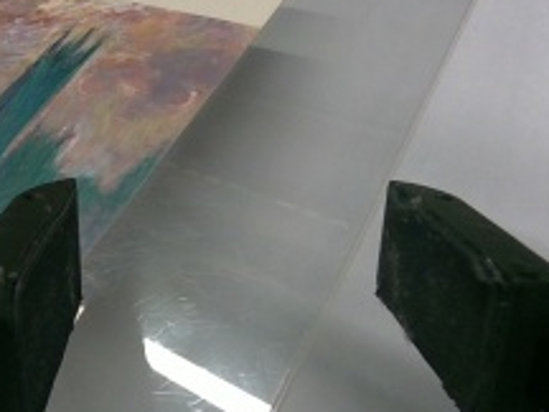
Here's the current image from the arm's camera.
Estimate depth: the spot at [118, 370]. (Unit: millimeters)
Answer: 143 mm.
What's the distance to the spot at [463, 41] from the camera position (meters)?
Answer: Roughly 0.174 m.
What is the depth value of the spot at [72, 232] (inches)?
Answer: I'd estimate 3.4 in.
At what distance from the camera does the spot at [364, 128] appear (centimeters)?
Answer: It's roughly 16.6 cm from the lens.
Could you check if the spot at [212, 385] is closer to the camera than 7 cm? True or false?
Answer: false
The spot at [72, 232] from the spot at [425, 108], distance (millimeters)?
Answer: ~115 mm
